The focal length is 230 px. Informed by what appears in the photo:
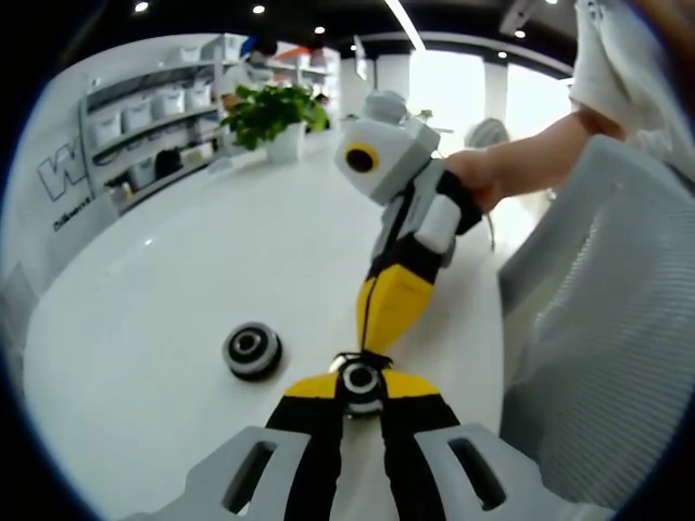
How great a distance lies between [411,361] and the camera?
0.147 metres

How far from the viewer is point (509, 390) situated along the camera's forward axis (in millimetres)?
127

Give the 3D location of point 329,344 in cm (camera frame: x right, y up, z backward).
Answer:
(-1.9, -5.8, -16.1)

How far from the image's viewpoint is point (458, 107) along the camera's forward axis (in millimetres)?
3572

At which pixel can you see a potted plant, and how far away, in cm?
(273,109), 55.2 cm

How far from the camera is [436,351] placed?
0.152 m

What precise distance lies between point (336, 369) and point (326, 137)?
1.415 metres

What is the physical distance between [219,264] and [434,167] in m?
0.254

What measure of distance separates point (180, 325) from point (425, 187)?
0.809ft

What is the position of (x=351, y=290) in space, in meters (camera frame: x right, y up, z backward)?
(-0.003, -0.022, -0.206)

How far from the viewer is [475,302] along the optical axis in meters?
0.186

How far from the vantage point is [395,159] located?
0.508 feet

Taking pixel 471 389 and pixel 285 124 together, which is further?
pixel 285 124

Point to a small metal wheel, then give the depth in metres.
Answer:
(361,378), 0.121 metres

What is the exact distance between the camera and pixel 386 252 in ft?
0.532

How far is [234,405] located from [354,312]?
0.393ft

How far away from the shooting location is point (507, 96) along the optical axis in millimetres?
2933

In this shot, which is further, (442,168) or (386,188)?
(386,188)

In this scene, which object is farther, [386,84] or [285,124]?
[386,84]
